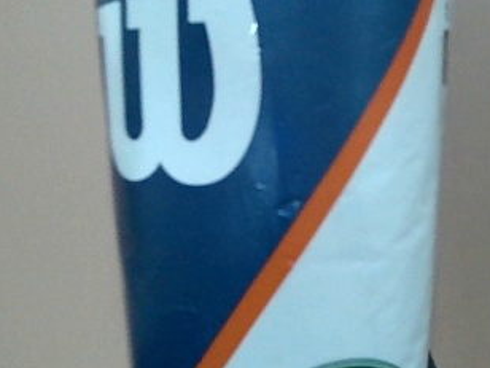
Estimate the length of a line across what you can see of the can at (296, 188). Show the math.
True size ≈ 5.6 cm
Edges: (113, 188), (436, 188)
Apparent size = 436 - 113 = 323 px
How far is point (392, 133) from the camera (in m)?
0.097
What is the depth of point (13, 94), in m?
0.297
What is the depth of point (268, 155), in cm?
9.3
